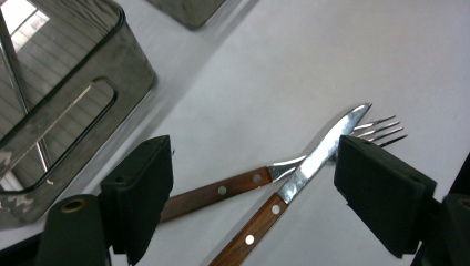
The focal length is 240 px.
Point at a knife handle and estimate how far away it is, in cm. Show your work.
Location: (237, 249)
Endpoints: (242, 228), (258, 242)
Size in the image = sqrt((258 - 242)**2 + (242 - 228)**2) = 21 px
Actual size ~ 1.5 cm
Distance from the camera = focal length * actual size / size in the image = 240 * 1.5 / 21 = 17.1 cm
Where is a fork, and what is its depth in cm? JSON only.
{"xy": [373, 131], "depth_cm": 19.7}
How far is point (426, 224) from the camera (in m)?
0.061
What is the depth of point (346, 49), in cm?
21.5
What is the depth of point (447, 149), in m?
0.195
